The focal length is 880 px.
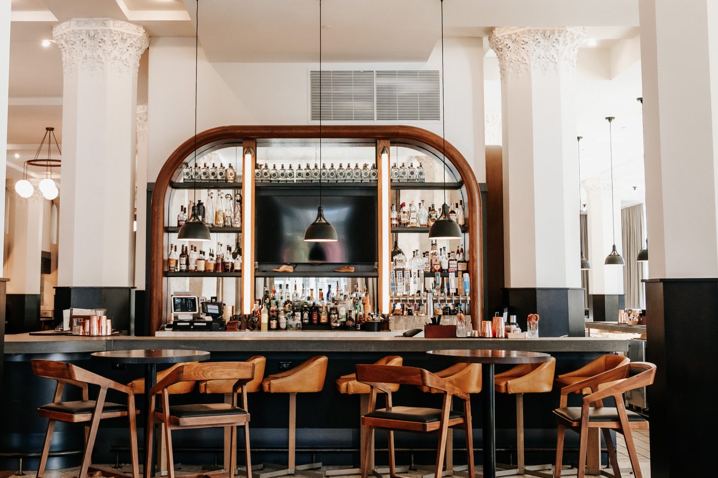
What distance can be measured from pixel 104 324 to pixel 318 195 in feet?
10.4

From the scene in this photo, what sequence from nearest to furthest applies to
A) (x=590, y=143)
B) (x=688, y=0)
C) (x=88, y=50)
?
(x=688, y=0)
(x=88, y=50)
(x=590, y=143)

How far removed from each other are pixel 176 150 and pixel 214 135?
0.43 meters

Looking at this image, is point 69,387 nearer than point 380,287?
Yes

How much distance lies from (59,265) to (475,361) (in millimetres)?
5218

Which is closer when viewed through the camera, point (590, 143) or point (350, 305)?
point (350, 305)

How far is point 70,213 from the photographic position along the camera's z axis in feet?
29.0

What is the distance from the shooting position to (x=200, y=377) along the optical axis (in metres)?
4.68

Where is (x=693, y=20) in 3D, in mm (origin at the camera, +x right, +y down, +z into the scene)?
(1857, -1220, 4958)

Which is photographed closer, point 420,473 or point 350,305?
point 420,473

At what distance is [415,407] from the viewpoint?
6.51m

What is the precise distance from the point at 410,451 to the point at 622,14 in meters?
4.39

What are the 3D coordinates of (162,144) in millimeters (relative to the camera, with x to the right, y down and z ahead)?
(-2163, -1044, 9530)

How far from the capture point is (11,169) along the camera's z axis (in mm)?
19375

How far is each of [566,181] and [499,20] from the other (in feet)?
6.48

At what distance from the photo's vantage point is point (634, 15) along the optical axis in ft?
26.8

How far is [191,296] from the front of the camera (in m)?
9.39

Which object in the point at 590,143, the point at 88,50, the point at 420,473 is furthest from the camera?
the point at 590,143

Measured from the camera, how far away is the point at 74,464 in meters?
6.89

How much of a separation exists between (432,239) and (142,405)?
4.14 meters

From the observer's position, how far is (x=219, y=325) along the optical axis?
9.25 metres

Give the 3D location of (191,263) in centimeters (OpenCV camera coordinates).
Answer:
(-183, 26, 949)

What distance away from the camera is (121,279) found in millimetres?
9000
